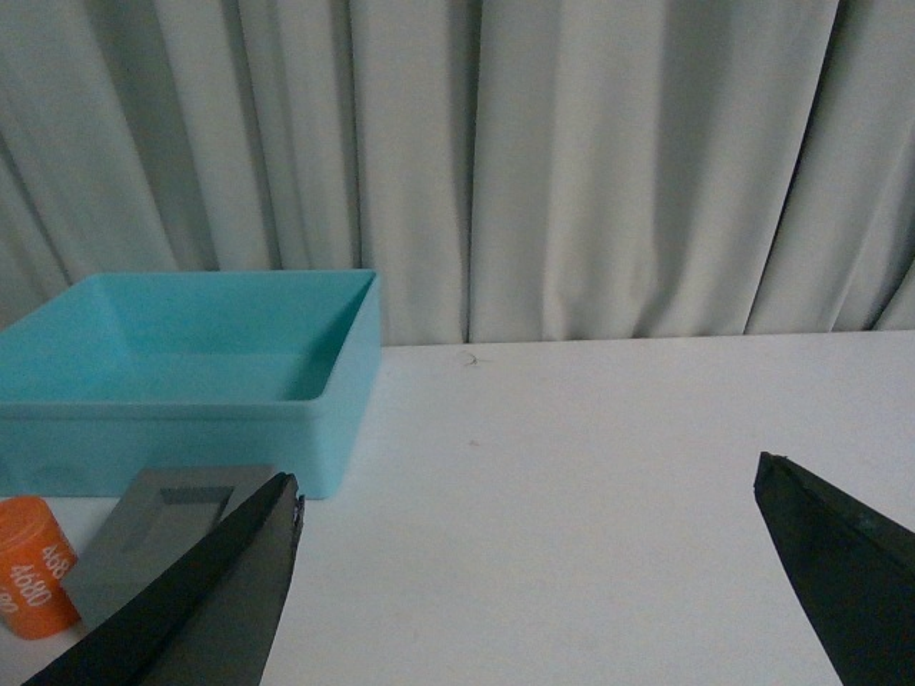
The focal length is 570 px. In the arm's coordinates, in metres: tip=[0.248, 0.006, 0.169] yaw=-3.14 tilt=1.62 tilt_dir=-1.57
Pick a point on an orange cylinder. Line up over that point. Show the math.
Orange cylinder: at (36, 553)
Going straight down, the gripper lands: below the image
Offset right in the image ≈ -0.269 m
Offset up in the image ≈ 0.164 m
Image right, in the arm's axes = (cos(yaw), sin(yaw)) = (cos(-3.14), sin(-3.14)) = (-1.000, -0.002)
Image up, in the arm's axes = (-sin(yaw), cos(yaw)) = (0.002, -1.000)
Move = offset right · image right + offset up · image up = -0.269 · (-1.000, -0.002) + 0.164 · (0.002, -1.000) = (0.269, -0.163) m
Goal = tip + move = (0.248, 0.006) + (0.269, -0.163) = (0.517, -0.157) m
Distance to move = √(0.269² + (-0.163)²) = 0.315 m
Lined up to begin with (within 0.02 m)? 0.315 ≥ 0.02, so no
